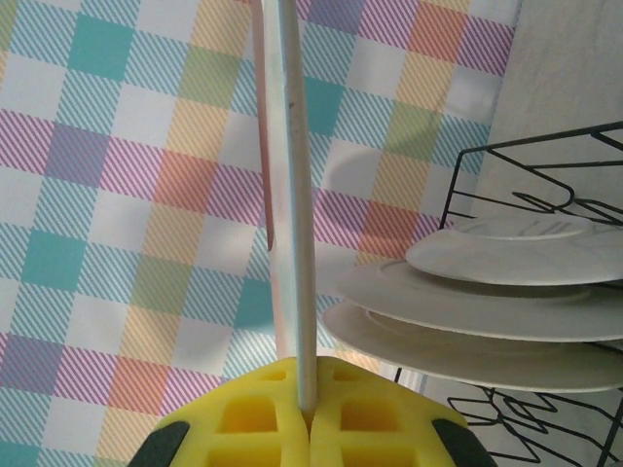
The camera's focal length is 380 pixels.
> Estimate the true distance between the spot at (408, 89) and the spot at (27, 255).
69.0 cm
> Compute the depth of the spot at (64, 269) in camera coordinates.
62.3 cm
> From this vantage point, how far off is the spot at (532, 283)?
25.6 cm
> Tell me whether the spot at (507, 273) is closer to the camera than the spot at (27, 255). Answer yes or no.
yes
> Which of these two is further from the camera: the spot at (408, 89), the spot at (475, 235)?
the spot at (408, 89)
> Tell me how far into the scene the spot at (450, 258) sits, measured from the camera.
30.6 cm
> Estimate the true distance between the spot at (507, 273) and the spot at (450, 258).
4.7 cm
